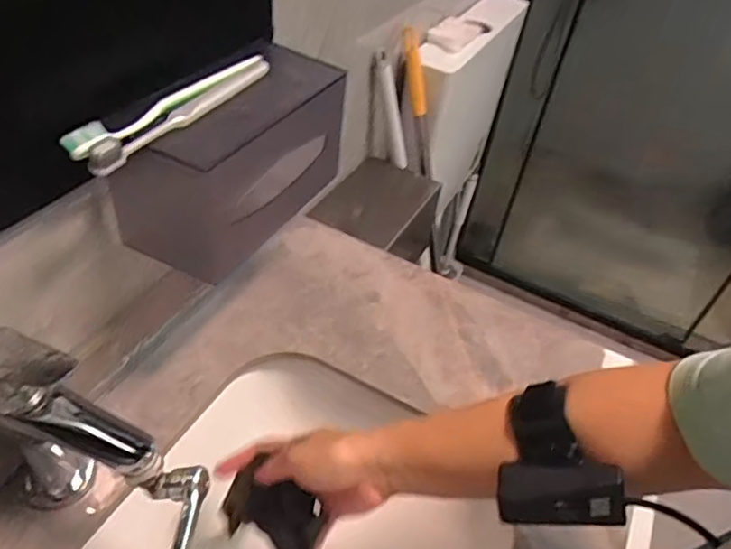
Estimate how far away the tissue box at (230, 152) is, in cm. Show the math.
Edge pixels: (140, 253), (339, 69)
Physical size ≈ 22.5 cm
Size in pixels = √((339 - 140)² + (253 - 69)²) = 271 px
Focal length ≈ 580 px
Distance = focal length · physical size / size in pixels = 580 · 22.5 / 271 = 48.2 cm
